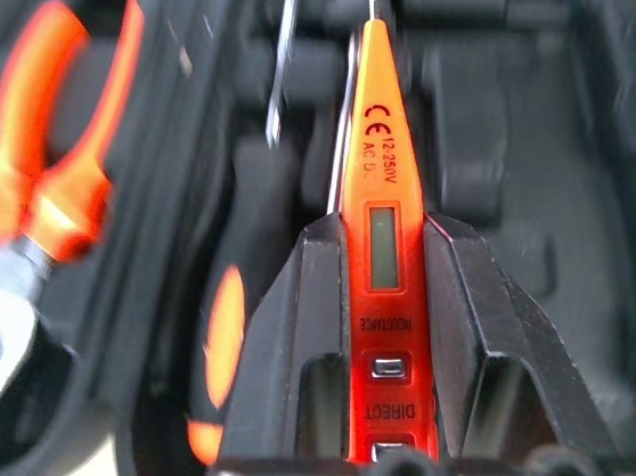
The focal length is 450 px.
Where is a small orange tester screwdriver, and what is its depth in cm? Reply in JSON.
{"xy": [375, 170], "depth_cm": 9.3}
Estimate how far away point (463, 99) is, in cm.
13.1
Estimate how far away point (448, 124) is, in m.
0.13
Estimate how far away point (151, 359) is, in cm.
11.0
